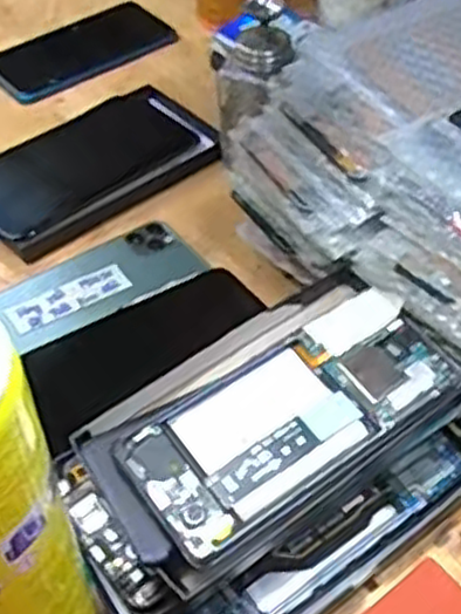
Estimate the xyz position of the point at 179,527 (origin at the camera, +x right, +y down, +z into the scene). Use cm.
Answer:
(-2.1, 9.3, 36.2)

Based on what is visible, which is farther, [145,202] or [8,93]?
[8,93]

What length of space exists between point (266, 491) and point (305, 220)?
0.488 ft

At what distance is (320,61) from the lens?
0.456m

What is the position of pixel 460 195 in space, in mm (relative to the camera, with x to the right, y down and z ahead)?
(105, -51, 377)

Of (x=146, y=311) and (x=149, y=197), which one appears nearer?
(x=146, y=311)

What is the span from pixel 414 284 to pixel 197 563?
16.4 cm

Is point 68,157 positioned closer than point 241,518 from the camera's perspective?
No

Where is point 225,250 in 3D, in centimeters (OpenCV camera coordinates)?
(-0.3, -3.8, 56.0)

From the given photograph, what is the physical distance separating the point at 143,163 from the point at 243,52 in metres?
0.108

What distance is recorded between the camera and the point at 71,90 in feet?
2.198

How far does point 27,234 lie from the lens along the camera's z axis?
0.554 m

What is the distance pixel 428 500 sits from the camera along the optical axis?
1.343 ft

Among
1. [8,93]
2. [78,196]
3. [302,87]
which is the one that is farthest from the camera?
[8,93]

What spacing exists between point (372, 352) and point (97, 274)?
0.200 metres

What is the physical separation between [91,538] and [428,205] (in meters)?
0.217

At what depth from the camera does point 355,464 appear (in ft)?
1.245

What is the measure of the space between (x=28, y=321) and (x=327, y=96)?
0.714ft

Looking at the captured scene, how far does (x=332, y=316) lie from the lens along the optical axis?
0.426m

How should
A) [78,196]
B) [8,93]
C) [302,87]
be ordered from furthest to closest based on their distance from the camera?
[8,93] → [78,196] → [302,87]

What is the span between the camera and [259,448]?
1.242 ft

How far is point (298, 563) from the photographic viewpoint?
15.41 inches

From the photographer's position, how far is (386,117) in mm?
429
